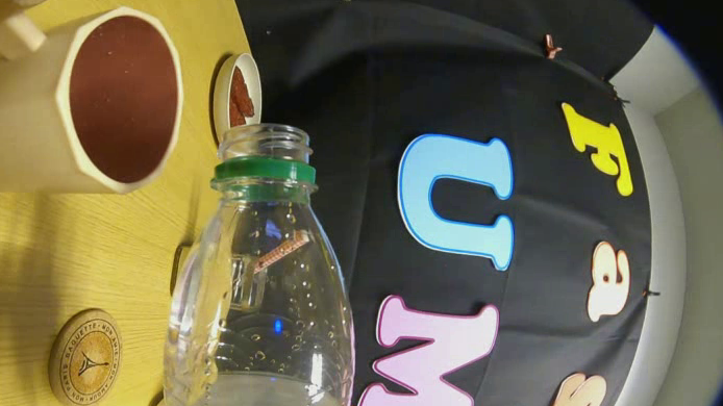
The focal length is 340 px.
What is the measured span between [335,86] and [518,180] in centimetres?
52.7

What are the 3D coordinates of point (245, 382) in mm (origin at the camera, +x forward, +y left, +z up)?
(74, 28, -54)

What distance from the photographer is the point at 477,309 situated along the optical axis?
2.293ft

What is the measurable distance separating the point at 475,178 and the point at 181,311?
2.617 feet

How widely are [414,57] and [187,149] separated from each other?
762 millimetres

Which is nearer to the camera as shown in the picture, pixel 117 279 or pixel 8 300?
pixel 8 300

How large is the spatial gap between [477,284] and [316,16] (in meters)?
0.934

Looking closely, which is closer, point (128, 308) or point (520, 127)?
point (128, 308)

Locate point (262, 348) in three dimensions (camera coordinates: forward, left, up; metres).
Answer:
(0.078, 0.024, -0.043)

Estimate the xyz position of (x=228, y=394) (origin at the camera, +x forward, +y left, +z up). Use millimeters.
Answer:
(72, 33, -58)

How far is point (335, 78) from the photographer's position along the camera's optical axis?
852mm

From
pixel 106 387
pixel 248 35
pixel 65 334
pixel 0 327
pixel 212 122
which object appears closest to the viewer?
pixel 0 327

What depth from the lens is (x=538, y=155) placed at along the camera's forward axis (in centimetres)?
86.4

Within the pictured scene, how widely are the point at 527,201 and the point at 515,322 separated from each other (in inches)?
13.11

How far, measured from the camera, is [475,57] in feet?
3.116

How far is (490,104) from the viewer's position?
88.8 cm

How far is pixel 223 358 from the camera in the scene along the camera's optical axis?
7.5 centimetres

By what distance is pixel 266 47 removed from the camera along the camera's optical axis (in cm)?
87.2

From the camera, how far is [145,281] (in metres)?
0.279

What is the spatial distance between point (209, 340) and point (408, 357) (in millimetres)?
665

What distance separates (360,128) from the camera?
0.800m

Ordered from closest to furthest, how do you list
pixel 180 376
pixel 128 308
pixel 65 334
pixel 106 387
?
pixel 180 376
pixel 65 334
pixel 106 387
pixel 128 308
